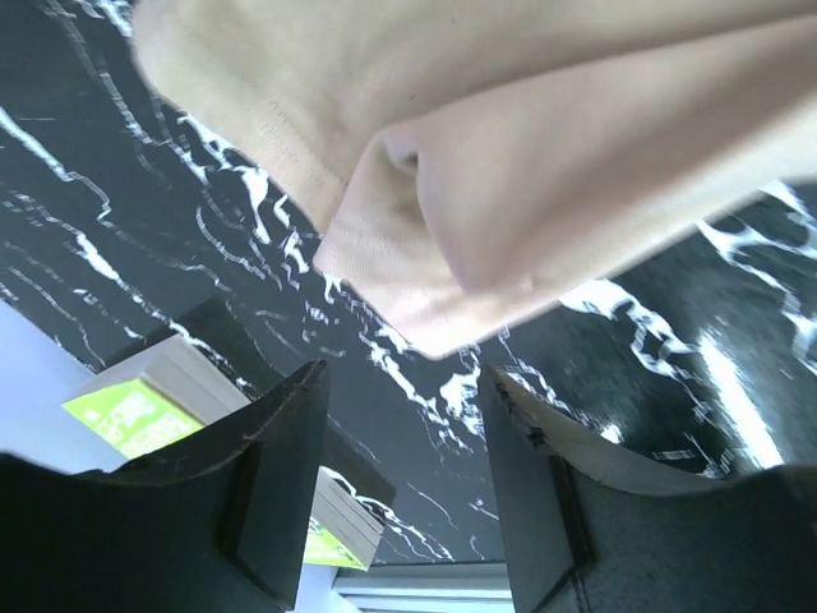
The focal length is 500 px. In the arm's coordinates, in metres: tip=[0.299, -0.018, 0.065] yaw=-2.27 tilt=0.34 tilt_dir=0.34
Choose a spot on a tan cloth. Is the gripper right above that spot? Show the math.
Tan cloth: pixel (483, 153)
Going straight down, the gripper lands at: (440, 292)
Error right in the image ≈ 0.011 m
Error up in the image ≈ 0.055 m
Image right, in the arm's axes = (cos(yaw), sin(yaw)) = (cos(-2.27), sin(-2.27)) = (-0.644, -0.765)
Image up, in the arm's axes = (-sin(yaw), cos(yaw)) = (0.765, -0.644)
Move = error right × image right + error up × image up = 0.011 × (-0.644, -0.765) + 0.055 × (0.765, -0.644) = (0.035, -0.044) m
Goal = tip + move = (0.299, -0.018) + (0.035, -0.044) = (0.334, -0.062) m
Length of the move = √(0.035² + (-0.044)²) = 0.056 m
Lined up (within 0.02 m)? 0.056 ≥ 0.02, so no
